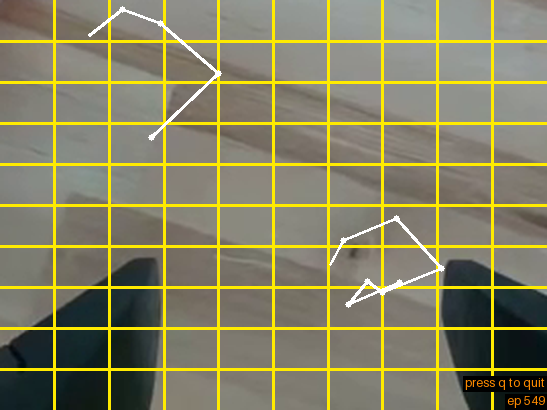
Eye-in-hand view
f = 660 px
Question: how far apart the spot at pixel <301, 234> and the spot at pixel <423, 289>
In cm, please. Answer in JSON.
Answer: {"answer_cm": 4.7}

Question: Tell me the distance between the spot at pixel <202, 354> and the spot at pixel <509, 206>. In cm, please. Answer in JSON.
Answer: {"answer_cm": 11.8}

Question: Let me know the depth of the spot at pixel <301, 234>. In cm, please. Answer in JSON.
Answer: {"answer_cm": 22.2}

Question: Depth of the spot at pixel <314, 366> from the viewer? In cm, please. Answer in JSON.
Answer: {"answer_cm": 22.3}

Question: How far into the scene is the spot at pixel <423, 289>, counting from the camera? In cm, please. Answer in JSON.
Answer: {"answer_cm": 23.0}

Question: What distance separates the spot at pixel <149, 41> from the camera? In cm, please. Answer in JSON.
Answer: {"answer_cm": 21.3}

